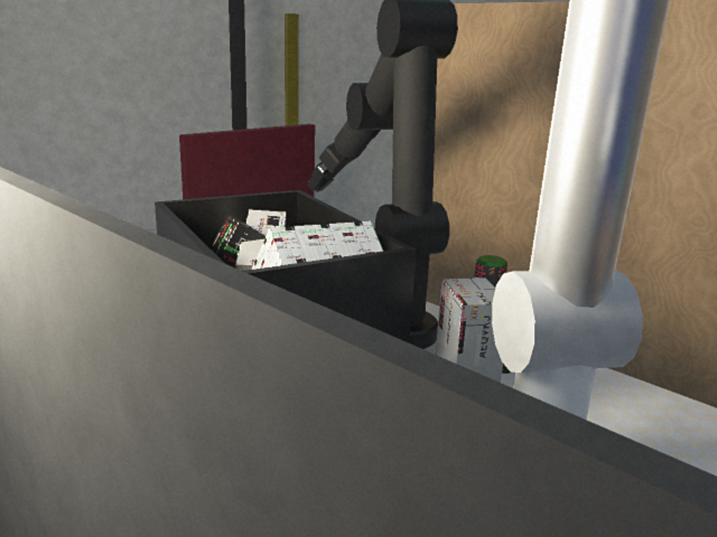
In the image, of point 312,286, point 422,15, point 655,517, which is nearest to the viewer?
point 655,517

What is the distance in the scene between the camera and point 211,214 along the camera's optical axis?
107.2 cm

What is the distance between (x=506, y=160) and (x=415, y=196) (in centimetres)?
53.1

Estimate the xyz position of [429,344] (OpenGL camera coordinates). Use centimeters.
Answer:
(11.8, -12.6, -105.2)

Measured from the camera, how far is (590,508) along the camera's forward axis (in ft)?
0.705

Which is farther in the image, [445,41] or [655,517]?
[445,41]

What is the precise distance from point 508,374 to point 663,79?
0.639m

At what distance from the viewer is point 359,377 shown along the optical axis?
0.929ft

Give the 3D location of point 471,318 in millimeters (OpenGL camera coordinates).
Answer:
(146, -65, -820)

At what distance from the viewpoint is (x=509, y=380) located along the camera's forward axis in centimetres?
96.2

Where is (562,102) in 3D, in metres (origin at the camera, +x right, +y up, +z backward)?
(0.193, 0.157, -0.599)

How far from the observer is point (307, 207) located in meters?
1.105

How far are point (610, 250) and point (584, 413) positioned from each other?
0.193m

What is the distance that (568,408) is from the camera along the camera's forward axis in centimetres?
68.3

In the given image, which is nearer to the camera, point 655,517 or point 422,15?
point 655,517

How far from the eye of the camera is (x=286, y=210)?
1139mm

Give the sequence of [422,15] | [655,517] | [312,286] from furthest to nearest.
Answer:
[422,15] → [312,286] → [655,517]

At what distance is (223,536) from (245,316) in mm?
171

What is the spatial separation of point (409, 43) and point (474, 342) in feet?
1.444

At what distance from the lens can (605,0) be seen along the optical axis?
0.546 metres

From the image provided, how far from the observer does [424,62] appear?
0.932 metres
